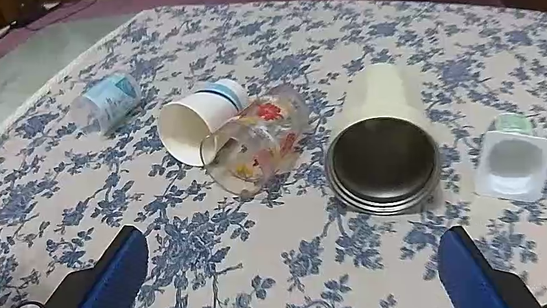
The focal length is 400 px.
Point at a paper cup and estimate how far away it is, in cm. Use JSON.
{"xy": [202, 120], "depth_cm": 36.6}
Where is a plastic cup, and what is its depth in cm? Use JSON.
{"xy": [516, 156], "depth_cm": 29.2}
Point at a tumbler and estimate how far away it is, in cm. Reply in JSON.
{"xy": [386, 136], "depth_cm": 31.6}
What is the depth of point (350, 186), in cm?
31.6
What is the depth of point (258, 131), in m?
0.33
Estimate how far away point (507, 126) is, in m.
0.31
